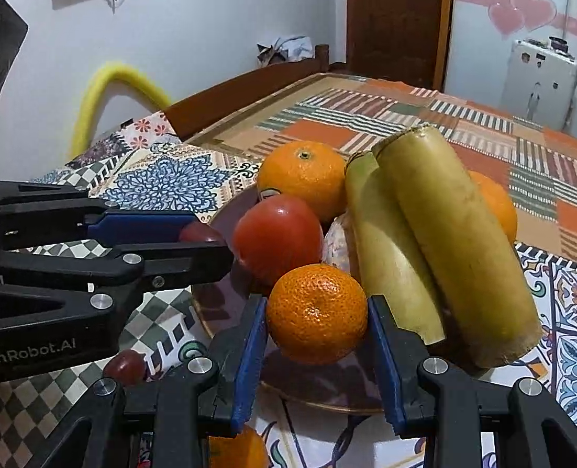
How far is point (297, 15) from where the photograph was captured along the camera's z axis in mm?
1908

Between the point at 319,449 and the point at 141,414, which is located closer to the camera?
the point at 141,414

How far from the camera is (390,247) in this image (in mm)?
136

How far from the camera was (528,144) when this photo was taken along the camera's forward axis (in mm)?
739

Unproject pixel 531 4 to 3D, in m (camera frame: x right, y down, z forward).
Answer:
(1.313, -1.277, 1.059)

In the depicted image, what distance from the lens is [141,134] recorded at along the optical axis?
655 millimetres

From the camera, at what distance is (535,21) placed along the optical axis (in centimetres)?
110.3

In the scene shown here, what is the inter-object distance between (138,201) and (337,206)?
19.2 cm

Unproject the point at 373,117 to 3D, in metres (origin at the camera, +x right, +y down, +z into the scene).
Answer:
(0.237, -0.331, 0.859)

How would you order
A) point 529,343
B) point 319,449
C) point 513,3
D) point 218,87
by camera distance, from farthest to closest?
point 513,3, point 218,87, point 319,449, point 529,343

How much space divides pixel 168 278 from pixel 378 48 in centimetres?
280.7

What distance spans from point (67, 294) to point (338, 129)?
80.1 centimetres

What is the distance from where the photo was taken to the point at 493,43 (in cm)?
135.4

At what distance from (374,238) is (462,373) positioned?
0.271 ft

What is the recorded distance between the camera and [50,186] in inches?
5.48

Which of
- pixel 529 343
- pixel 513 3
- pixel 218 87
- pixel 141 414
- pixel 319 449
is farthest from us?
pixel 513 3

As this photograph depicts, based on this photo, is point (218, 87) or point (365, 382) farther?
point (218, 87)

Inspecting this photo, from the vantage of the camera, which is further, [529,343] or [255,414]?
[255,414]

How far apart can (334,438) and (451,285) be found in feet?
0.275

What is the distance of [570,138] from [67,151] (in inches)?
75.06

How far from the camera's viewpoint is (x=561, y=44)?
3.116 feet

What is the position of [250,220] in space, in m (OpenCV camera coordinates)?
(-0.019, -0.007, 0.163)

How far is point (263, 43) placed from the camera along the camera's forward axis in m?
1.756
